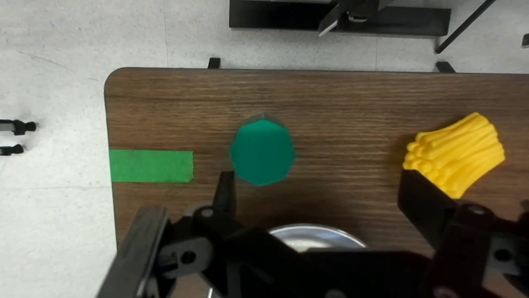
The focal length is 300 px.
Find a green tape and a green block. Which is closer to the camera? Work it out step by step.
Green tape: at (151, 165), depth ≈ 22.4 cm
Green block: at (263, 152), depth ≈ 17.2 cm
Compare the depths: 17.2 < 22.4
Answer: green block
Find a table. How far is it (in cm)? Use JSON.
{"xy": [339, 94], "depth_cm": 21.4}
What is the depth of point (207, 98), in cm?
21.5
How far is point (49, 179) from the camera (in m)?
0.95
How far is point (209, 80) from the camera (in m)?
0.21
